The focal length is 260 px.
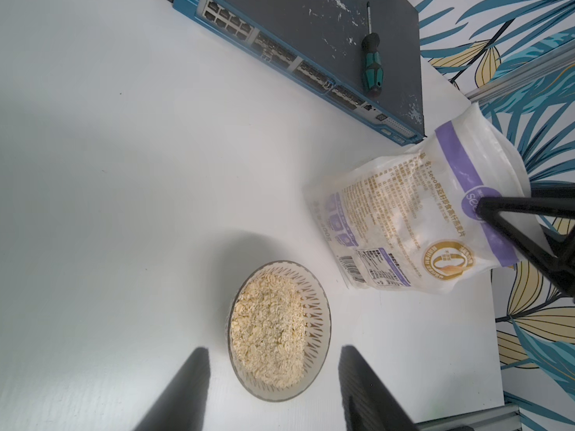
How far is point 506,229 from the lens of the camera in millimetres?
226

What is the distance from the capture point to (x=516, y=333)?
0.63 meters

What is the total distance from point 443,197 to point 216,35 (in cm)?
31.8

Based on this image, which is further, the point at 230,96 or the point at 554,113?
the point at 554,113

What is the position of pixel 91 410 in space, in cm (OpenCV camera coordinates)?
(-15.6, 14.5, 20.1)

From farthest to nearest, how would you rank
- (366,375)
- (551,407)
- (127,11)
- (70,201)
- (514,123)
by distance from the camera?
(514,123), (551,407), (127,11), (70,201), (366,375)

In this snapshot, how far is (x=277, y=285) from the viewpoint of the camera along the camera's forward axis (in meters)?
0.27

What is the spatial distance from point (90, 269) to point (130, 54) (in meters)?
0.21

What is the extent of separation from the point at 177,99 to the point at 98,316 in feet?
0.70

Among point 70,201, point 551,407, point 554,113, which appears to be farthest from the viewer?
point 554,113

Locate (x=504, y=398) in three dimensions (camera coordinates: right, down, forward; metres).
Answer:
(0.484, 0.384, 0.623)

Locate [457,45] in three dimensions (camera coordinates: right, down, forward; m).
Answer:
(0.414, -0.391, 0.656)

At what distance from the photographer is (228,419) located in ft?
0.85

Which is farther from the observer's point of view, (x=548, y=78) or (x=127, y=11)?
(x=548, y=78)

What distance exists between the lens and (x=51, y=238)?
203 mm

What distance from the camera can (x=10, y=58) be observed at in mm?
204

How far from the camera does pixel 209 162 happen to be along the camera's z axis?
29.2 cm

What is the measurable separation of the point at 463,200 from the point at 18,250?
14.67 inches

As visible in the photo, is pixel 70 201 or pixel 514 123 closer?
pixel 70 201

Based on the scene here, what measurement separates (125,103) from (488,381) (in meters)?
0.76

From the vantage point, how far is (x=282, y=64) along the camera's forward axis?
0.36 m

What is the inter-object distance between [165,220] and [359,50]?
0.38m

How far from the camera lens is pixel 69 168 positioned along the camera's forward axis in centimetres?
21.6
